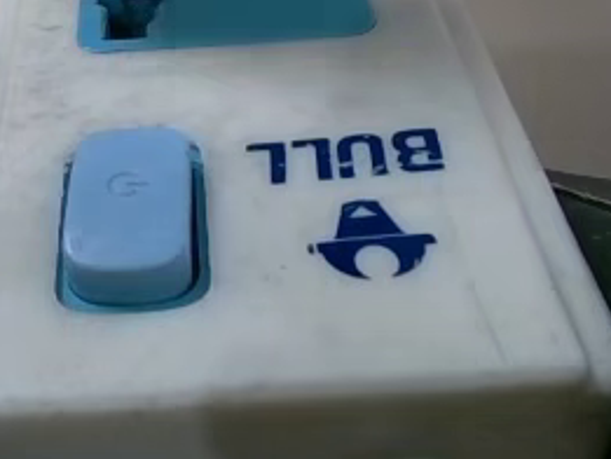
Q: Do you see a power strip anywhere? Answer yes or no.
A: yes
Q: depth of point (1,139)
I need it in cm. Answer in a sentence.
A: The range from the camera to point (1,139) is 8.0 cm.
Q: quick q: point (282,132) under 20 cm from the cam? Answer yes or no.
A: yes
